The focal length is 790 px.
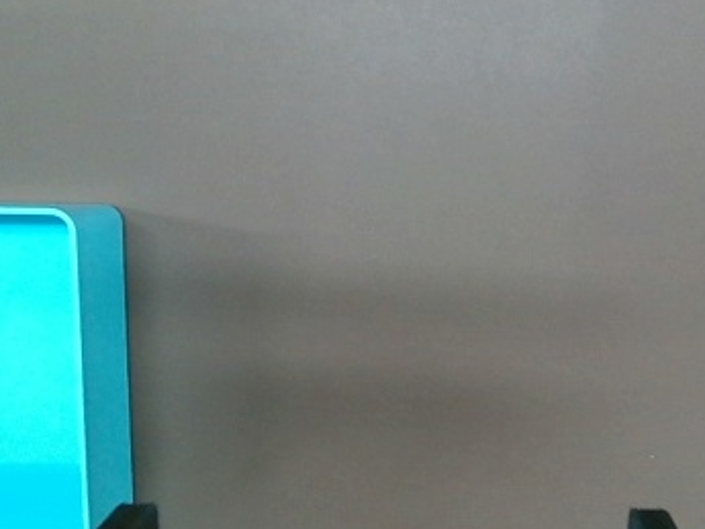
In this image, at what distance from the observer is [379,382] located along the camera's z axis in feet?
1.996

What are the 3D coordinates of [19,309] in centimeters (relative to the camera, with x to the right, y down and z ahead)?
(-24.4, 3.2, 62.0)

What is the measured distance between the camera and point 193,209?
597mm

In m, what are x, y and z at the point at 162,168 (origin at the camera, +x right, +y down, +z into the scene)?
(-0.136, -0.071, 0.594)

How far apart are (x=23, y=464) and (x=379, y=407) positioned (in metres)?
0.274

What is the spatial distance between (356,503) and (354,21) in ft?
1.197

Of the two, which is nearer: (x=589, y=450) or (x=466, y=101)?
(x=466, y=101)

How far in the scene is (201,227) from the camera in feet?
1.965

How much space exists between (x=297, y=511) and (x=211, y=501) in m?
0.066

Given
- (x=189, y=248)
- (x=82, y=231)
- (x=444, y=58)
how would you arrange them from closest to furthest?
(x=82, y=231) → (x=444, y=58) → (x=189, y=248)

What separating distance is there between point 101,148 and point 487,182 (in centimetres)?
28.2

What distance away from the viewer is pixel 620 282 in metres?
0.579

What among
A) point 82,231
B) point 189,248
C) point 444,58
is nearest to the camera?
point 82,231

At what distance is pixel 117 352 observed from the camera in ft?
1.935

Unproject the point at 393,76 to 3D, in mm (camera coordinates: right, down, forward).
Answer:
(30, -136, 567)

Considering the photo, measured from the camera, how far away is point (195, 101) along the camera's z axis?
583mm

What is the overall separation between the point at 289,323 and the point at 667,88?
0.330 m

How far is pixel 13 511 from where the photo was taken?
649 millimetres

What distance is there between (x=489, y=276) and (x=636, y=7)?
224 millimetres

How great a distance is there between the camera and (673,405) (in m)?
0.593

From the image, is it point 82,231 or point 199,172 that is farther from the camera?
point 199,172

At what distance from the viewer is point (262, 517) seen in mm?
636
